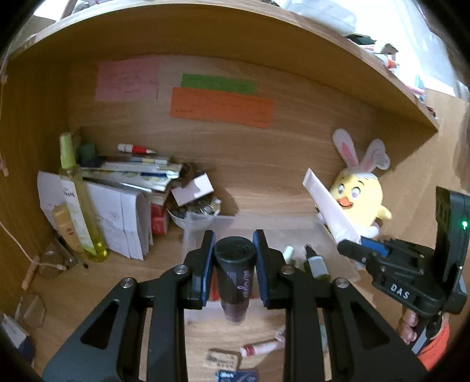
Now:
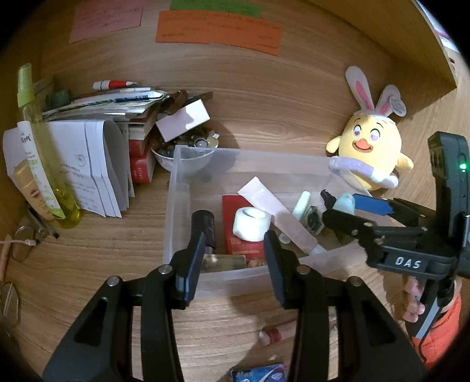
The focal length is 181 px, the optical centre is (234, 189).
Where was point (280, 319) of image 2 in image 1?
[257, 340]
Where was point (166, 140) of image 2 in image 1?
[179, 205]
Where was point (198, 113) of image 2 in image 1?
[204, 185]
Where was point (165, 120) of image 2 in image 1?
[178, 190]
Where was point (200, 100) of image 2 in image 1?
[205, 175]
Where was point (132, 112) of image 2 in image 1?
[156, 188]
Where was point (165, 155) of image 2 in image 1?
[178, 216]
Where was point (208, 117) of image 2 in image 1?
[212, 189]
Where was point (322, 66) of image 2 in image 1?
[310, 133]
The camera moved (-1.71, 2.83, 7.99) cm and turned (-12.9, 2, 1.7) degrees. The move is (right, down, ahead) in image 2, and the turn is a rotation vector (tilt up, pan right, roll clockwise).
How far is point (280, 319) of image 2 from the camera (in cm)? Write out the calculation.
Same point in image 1: (257, 340)
Lens distortion: too large to triangulate
Depth by eye ≈ 14.4 cm
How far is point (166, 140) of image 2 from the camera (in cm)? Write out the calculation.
Same point in image 1: (179, 205)
Lens distortion: too large to triangulate
Depth by eye ≈ 23.7 cm
